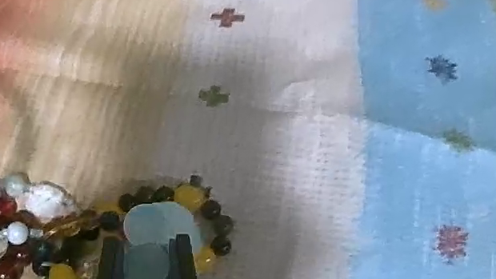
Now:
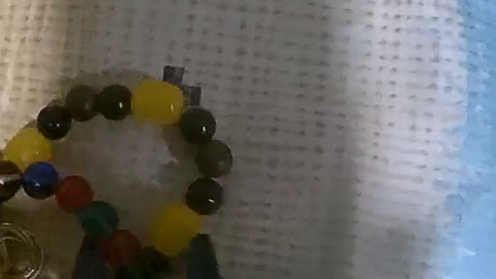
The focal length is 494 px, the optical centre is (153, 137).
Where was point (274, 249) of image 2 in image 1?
[246, 278]
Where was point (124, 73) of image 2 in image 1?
[168, 178]
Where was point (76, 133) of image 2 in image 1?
[139, 207]
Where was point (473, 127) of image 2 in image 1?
[369, 218]
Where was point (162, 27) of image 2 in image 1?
[192, 153]
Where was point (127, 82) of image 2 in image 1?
[171, 185]
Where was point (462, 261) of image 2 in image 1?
out of view
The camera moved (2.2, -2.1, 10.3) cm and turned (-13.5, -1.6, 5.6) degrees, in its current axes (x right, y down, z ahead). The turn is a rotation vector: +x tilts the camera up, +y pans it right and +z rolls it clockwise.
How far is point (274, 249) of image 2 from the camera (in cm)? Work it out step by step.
In image 1: (246, 278)
Lens distortion: too large to triangulate
Depth ≈ 12.0 cm
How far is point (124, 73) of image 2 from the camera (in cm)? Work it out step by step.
In image 1: (168, 178)
Lens distortion: small
With the camera's turn undone = (168, 178) rotated by (13.5, 1.6, -5.6) degrees = (180, 59)
Disparity in x = 180 - 124 = 56 px
Pixels from centre = 180 - 153 = 27 px
Depth = (focal length × move right - pixels from centre × move ahead) / disparity = (494 × 2.2 - 27 × 10.3) / 56 = (1086.8 - 278.1) / 56 = 808.7 / 56 = 14.4 cm
